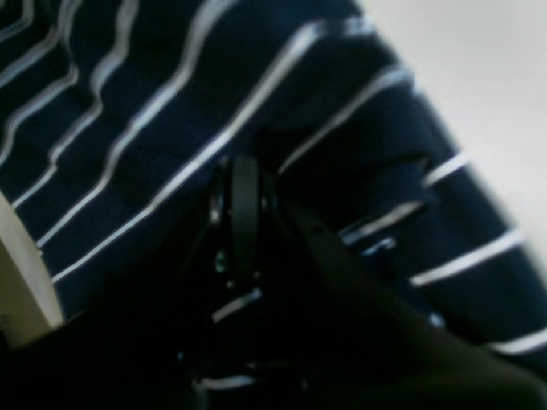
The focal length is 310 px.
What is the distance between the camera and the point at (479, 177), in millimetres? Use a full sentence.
Along the camera's viewing axis, the point at (479, 177) is 106 millimetres out.

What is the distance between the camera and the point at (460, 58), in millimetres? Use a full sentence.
Along the camera's viewing axis, the point at (460, 58) is 104 millimetres out.

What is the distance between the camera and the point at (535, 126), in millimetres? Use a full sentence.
Along the camera's viewing axis, the point at (535, 126) is 101 millimetres out.

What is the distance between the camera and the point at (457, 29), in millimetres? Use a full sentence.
Along the camera's viewing axis, the point at (457, 29) is 103 millimetres out.

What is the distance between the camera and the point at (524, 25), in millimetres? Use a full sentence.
Along the camera's viewing axis, the point at (524, 25) is 98 millimetres out.

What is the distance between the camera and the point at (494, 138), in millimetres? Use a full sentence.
Along the camera's viewing axis, the point at (494, 138) is 105 millimetres out.

